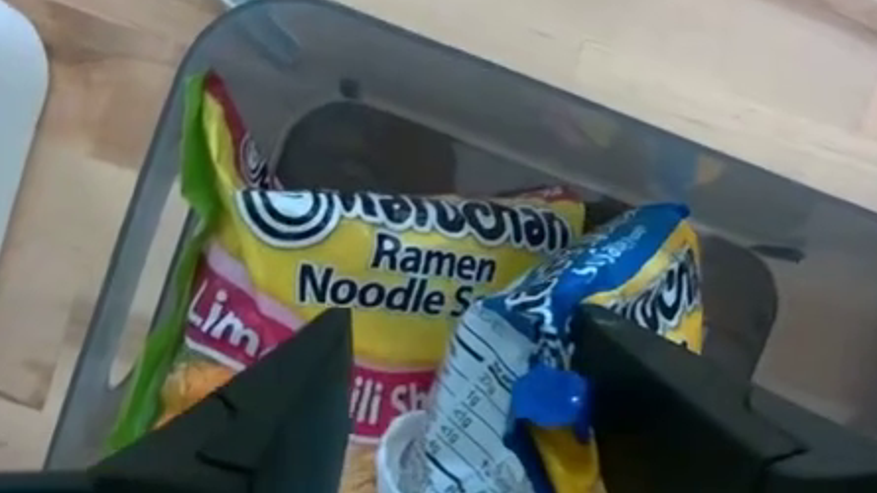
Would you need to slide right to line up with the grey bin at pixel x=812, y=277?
yep

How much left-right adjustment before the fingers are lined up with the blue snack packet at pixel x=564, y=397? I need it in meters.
right by 0.013 meters

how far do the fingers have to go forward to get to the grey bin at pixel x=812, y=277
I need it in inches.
approximately 3.9 inches

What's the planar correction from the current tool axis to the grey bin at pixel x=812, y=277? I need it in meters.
right by 0.122 meters, down by 0.033 meters

